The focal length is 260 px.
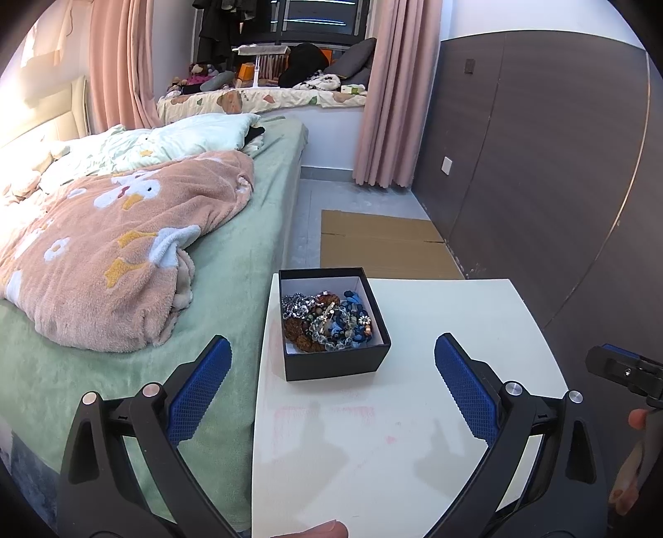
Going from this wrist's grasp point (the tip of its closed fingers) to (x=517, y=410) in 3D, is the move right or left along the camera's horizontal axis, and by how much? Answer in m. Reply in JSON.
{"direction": "right", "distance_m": 0.055}

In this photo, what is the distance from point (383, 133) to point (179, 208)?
1411 mm

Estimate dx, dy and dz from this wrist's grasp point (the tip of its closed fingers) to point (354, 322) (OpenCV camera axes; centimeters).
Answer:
(2.6, 2.8, 14.6)

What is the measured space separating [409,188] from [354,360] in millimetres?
1814

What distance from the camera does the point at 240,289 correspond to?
354 mm

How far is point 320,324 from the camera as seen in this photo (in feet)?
0.903

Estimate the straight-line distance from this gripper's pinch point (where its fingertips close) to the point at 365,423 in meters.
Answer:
0.164

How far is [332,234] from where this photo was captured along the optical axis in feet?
4.175

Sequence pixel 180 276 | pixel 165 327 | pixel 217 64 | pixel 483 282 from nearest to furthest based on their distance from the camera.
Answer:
pixel 165 327, pixel 180 276, pixel 483 282, pixel 217 64

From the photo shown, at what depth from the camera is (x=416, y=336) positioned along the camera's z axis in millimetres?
320

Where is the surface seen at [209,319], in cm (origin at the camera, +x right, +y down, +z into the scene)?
(-16.1, 7.1, 30.4)

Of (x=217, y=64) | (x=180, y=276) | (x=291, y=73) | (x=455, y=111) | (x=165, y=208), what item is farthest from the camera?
(x=217, y=64)

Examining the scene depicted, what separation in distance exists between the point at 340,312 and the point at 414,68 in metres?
1.644

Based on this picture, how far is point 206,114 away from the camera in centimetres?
83.0

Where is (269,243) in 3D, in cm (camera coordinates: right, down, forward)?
(-11.5, -4.1, 46.2)

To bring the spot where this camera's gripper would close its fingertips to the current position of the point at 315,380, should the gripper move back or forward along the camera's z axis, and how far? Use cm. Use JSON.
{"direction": "forward", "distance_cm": 12.9}

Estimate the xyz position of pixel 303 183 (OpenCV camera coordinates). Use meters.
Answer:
(-0.201, -0.574, 1.724)

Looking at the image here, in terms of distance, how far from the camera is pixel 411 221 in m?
1.466

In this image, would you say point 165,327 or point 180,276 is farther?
point 180,276

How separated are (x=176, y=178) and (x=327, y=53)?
2243 mm

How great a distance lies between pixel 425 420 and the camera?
23.0 centimetres

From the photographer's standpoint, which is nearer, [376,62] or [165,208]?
[165,208]

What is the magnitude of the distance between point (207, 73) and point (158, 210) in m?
2.423

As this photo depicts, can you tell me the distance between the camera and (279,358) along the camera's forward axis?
0.275 metres

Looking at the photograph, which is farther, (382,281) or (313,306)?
(382,281)

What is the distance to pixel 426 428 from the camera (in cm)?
22.3

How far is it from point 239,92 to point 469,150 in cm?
145.3
